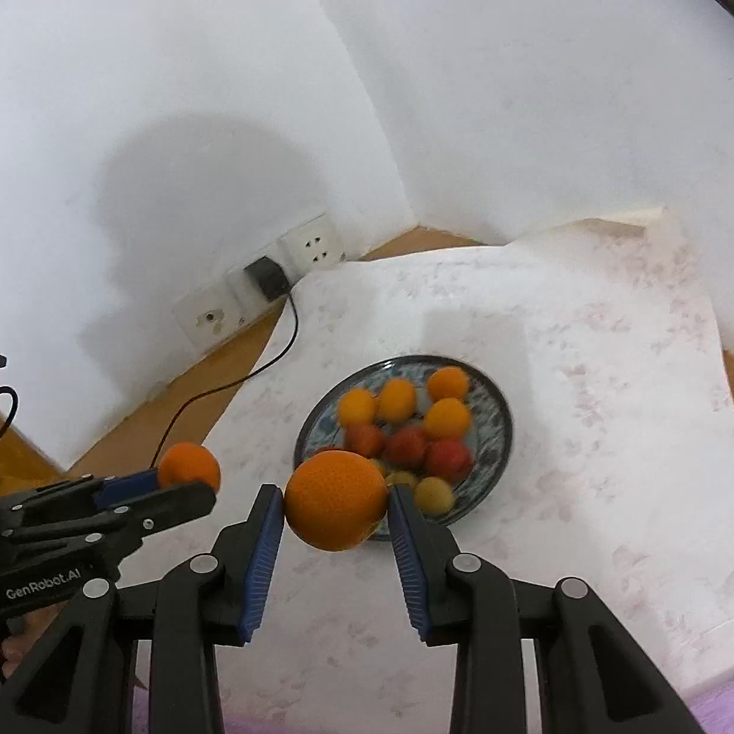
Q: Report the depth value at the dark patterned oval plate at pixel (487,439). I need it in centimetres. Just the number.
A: 25.9
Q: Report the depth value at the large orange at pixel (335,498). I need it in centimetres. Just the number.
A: 11.2
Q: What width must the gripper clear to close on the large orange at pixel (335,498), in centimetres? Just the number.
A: 3.2
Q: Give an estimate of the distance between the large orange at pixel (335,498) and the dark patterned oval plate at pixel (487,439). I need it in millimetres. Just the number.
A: 186
